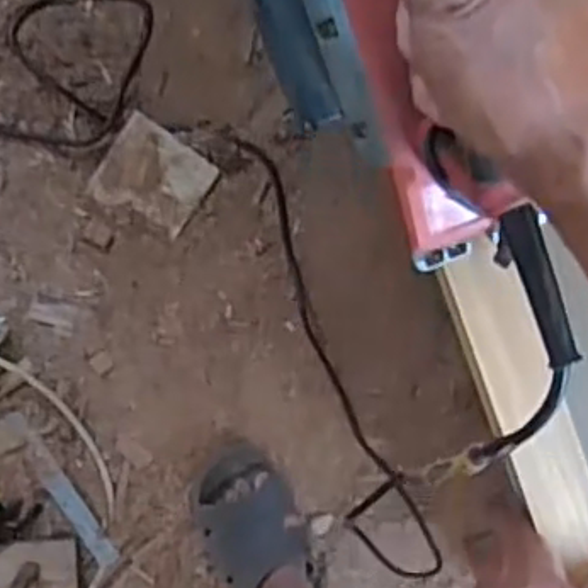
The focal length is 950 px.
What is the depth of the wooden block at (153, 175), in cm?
113.7
